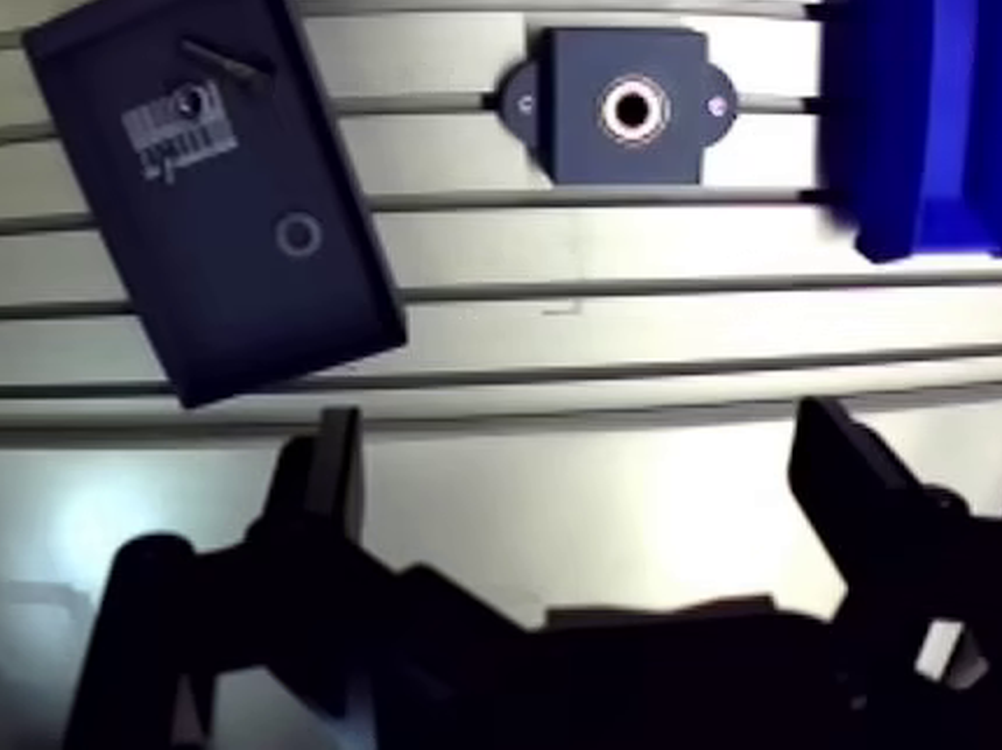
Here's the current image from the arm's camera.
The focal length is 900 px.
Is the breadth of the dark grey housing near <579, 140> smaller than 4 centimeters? No.
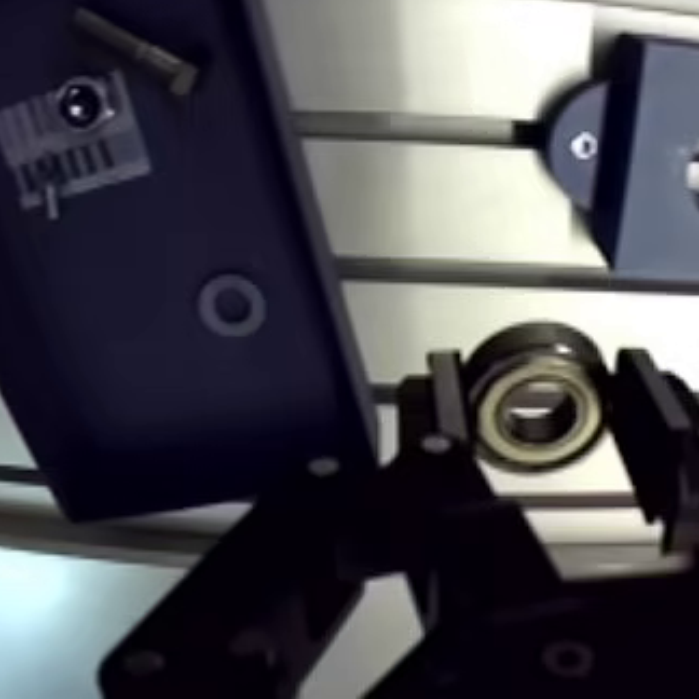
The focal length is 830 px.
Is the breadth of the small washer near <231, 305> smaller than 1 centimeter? No.
